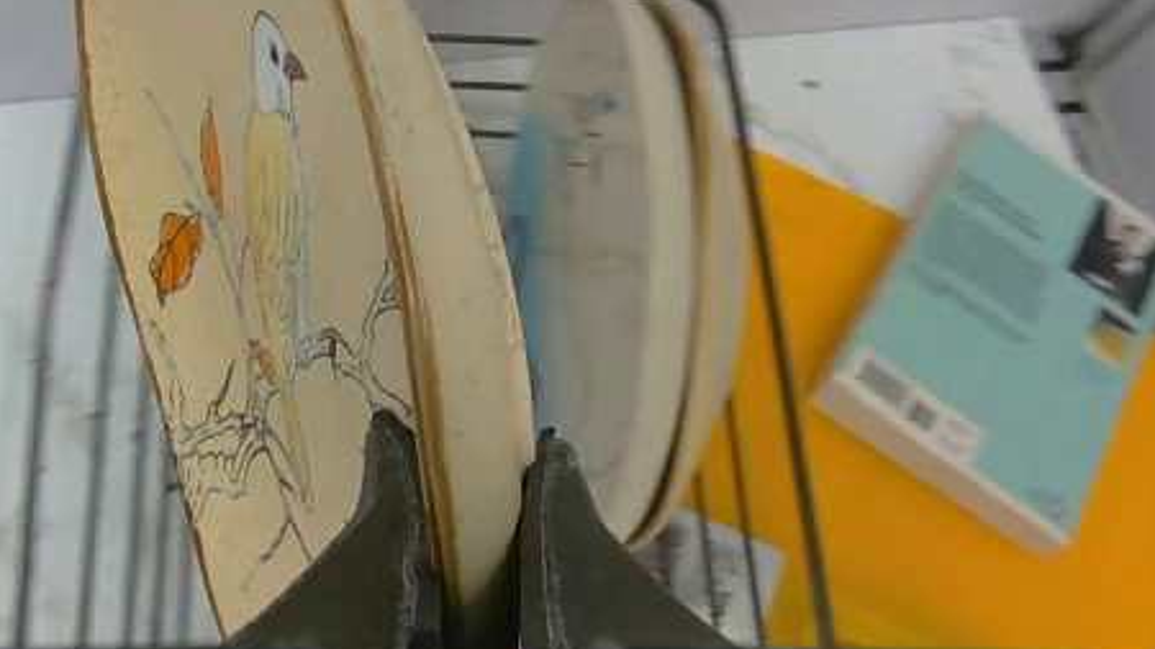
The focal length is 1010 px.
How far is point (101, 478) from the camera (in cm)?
42.3
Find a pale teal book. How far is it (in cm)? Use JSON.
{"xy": [986, 362], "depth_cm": 47.4}
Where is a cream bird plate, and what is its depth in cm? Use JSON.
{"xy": [296, 242], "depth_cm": 16.7}
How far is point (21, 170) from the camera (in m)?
0.47
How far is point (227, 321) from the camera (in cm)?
20.5
